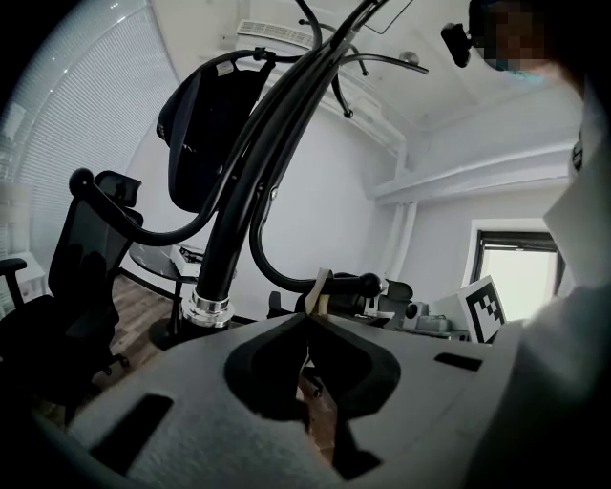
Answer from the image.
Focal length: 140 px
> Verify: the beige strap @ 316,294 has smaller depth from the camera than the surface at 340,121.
Yep.
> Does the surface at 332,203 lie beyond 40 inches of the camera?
Yep.
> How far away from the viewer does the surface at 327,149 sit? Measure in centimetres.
160.8 centimetres.
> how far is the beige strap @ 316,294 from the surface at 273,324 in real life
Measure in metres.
0.040 metres.
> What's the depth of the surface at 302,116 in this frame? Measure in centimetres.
12.4 centimetres.
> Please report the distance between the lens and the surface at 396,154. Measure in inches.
62.4 inches.
